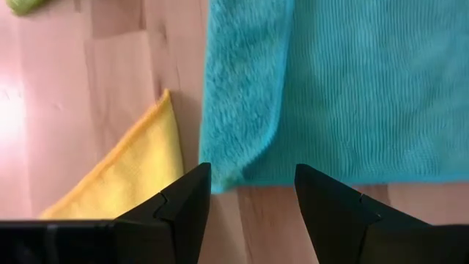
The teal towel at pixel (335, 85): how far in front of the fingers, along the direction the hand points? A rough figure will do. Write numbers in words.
Five centimetres.
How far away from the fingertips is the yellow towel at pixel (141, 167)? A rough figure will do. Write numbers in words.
Eight centimetres.
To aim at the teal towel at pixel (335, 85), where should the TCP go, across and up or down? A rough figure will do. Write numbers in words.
Five centimetres to the right, then three centimetres up.
